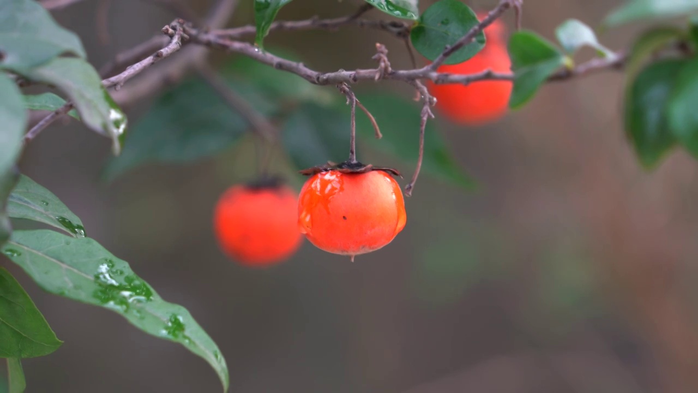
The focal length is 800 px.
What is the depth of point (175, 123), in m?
0.24
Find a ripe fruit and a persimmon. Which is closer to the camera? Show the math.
Ripe fruit: at (351, 210), depth ≈ 15.3 cm
Persimmon: at (477, 92), depth ≈ 23.0 cm
Comparison: 15.3 < 23.0
Answer: ripe fruit
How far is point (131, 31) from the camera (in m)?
0.31
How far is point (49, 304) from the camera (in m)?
0.29
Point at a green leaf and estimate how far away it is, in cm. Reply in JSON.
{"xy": [109, 288], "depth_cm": 14.1}
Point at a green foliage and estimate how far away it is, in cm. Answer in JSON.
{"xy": [651, 111], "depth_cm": 20.1}
